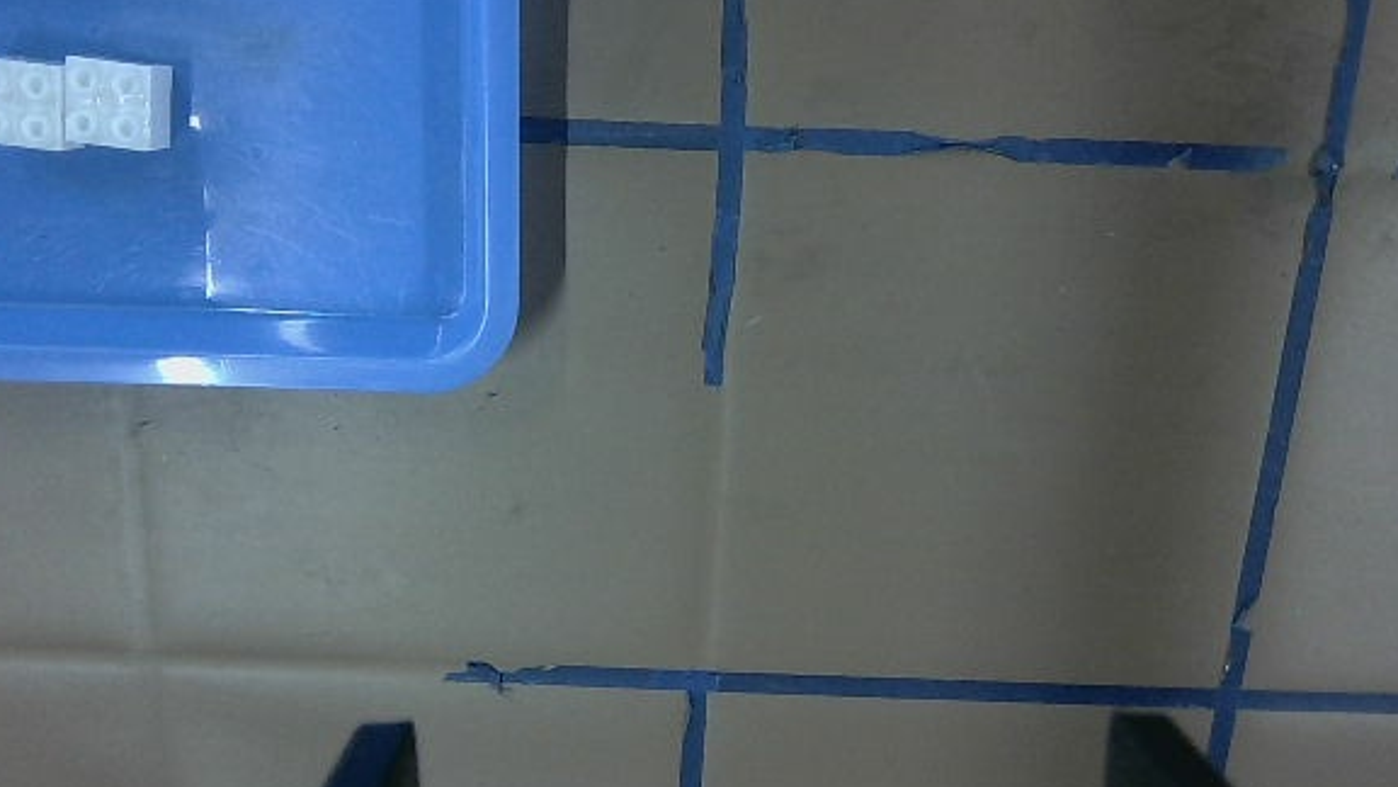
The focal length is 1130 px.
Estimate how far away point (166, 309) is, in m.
0.458
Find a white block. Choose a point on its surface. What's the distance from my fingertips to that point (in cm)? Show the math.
Where the fingertips would meet: pixel (755, 742), depth: about 16.0 cm
White block: pixel (115, 103), depth: about 41.9 cm
Ahead = object depth - fingertip depth = 41.9 - 16.0 = 25.9 cm
Right of the fingertips: about -21.9 cm
Down from the fingertips: about -14.4 cm
Straight-line distance = sqrt(ahead^2 + right^2 + down^2) = sqrt(25.9^2 + (-21.9)^2 + (-14.4)^2) = 36.8 cm
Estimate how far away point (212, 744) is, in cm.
50.9
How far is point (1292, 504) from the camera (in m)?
0.482
